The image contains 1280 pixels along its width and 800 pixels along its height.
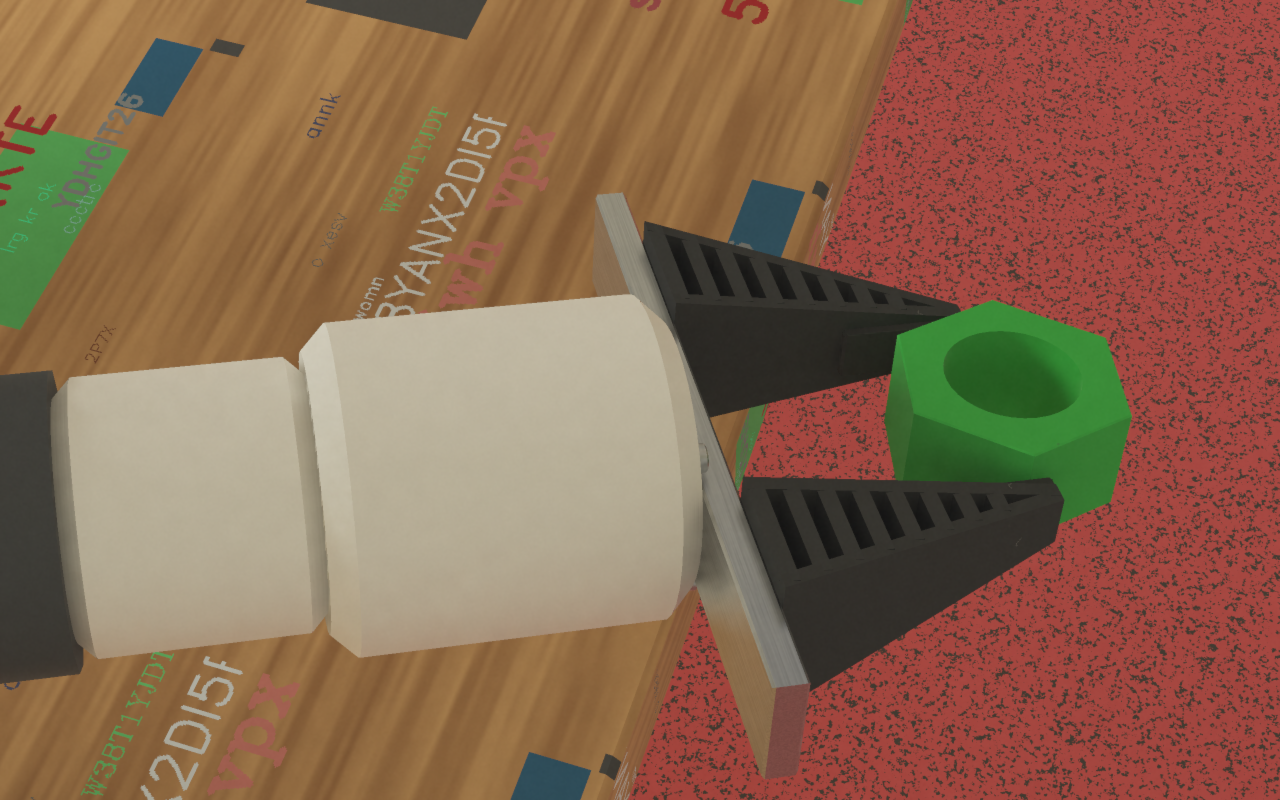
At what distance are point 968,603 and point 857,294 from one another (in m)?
0.842

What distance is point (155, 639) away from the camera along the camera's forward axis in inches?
13.73

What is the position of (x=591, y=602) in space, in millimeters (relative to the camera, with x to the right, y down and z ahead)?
(-8, 34, 357)

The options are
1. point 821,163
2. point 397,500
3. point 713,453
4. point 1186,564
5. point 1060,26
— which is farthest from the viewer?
point 1060,26

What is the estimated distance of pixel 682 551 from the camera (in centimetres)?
35.3

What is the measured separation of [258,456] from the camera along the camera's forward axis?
34.2 centimetres

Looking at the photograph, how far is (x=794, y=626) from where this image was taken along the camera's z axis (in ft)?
1.115

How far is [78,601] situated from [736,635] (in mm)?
104

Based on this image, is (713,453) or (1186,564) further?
(1186,564)

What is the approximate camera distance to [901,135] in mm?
1423

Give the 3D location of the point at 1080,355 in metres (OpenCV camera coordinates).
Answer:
(0.079, -0.008, 0.389)

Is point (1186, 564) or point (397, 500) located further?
point (1186, 564)

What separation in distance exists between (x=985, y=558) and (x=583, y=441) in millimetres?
72

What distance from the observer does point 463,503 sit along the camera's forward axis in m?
0.342

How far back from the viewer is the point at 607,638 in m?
0.491

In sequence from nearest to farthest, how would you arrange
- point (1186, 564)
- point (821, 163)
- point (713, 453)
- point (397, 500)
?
point (397, 500) → point (713, 453) → point (821, 163) → point (1186, 564)

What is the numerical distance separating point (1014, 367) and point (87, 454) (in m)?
0.167

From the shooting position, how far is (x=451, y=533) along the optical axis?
0.343 metres

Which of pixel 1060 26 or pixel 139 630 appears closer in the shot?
pixel 139 630

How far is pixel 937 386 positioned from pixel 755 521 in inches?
2.05

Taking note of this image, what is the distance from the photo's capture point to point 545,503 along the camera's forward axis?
1.131ft

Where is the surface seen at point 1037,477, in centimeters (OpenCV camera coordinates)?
(6.8, 1.3, 37.1)

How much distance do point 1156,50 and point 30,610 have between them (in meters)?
1.242
